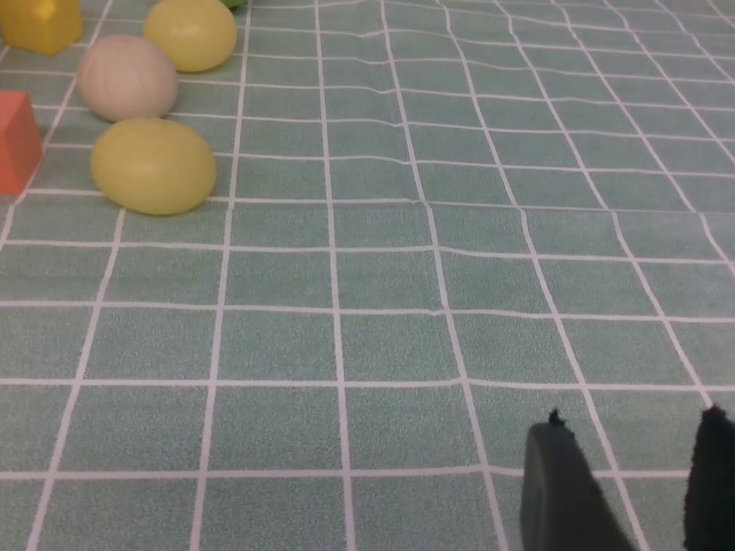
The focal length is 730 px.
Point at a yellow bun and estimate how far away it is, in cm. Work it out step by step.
Pixel: (155, 163)
Edges: (91, 166), (216, 166)
Size in pixels = 216 - 91 = 125 px
True size ≈ 5.6 cm
Distance = focal length · true size / size in pixels = 730 · 5.6 / 125 = 32.7 cm
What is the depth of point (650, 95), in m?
0.468
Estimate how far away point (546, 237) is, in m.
0.353
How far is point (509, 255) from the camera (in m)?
0.341
